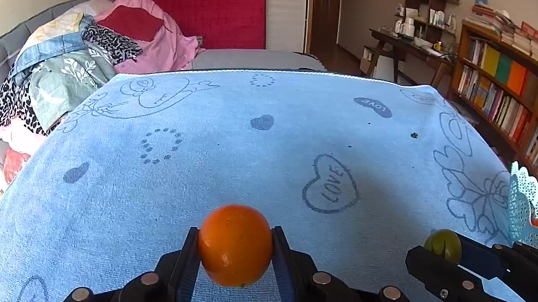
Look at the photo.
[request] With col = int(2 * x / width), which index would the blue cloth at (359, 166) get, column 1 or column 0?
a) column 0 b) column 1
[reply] b
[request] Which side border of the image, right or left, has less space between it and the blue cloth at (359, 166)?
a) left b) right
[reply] b
